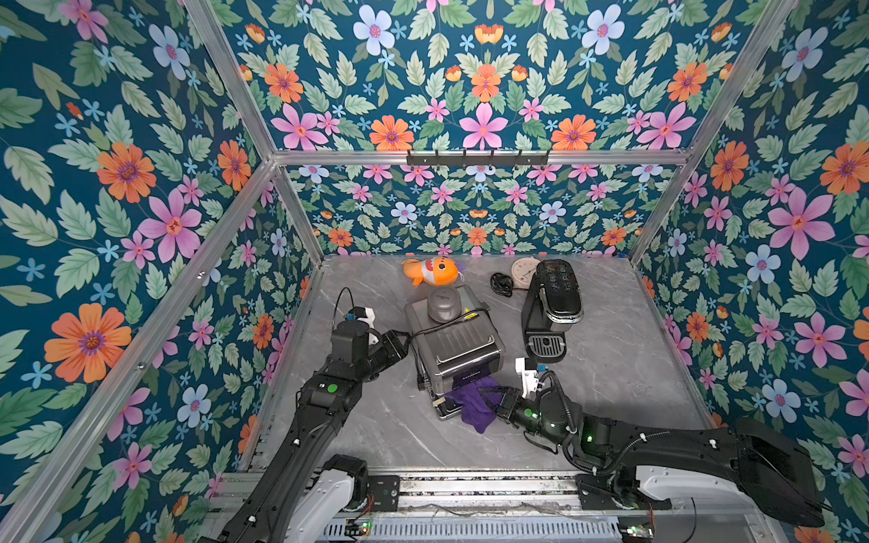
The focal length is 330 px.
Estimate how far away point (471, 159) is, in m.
0.937
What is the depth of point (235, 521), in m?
0.403
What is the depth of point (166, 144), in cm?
63.9
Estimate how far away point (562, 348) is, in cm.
96.7
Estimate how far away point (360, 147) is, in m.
0.936
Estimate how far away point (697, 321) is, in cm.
96.3
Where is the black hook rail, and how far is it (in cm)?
(436, 160), 93.5 cm
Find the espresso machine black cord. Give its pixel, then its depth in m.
(488, 316), 0.760 m
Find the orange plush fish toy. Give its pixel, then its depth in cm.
(439, 271), 106.8 cm
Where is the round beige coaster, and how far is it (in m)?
(523, 269), 1.154 m
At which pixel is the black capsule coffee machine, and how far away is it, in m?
(552, 300), 0.820 m
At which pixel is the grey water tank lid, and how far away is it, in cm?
(444, 302), 70.5 cm
